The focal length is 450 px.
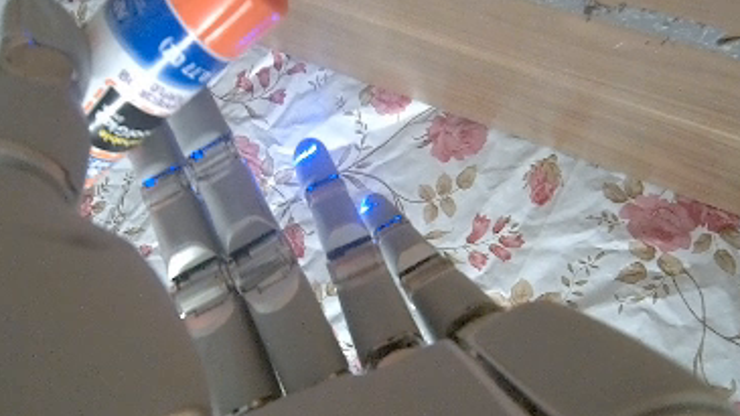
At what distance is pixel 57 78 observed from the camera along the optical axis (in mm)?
83

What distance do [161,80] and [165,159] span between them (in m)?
0.03

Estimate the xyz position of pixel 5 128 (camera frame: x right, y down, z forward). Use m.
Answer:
(-0.059, -0.012, 0.068)

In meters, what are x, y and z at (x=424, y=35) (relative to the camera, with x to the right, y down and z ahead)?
(0.036, -0.111, 0.353)

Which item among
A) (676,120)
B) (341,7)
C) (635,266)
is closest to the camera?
(676,120)

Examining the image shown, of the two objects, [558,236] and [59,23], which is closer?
[59,23]

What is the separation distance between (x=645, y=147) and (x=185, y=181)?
376 mm

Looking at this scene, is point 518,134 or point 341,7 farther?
point 518,134

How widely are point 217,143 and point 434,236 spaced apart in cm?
38.4

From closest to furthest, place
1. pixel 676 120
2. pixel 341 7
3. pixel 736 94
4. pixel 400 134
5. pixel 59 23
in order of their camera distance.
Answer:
pixel 59 23
pixel 736 94
pixel 676 120
pixel 341 7
pixel 400 134

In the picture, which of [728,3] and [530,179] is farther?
[530,179]

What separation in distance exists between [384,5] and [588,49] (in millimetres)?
129

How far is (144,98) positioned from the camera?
0.11 m

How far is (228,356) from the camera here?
105 millimetres

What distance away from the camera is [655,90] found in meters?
0.30

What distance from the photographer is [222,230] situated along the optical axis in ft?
0.39

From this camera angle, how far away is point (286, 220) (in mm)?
545

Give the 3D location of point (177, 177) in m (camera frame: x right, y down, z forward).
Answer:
(-0.055, -0.008, 0.125)

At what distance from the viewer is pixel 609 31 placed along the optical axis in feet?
0.86

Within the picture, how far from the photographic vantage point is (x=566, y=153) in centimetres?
48.8

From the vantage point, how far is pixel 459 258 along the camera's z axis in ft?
1.59

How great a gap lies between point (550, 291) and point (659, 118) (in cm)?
18.1

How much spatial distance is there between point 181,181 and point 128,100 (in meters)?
0.03
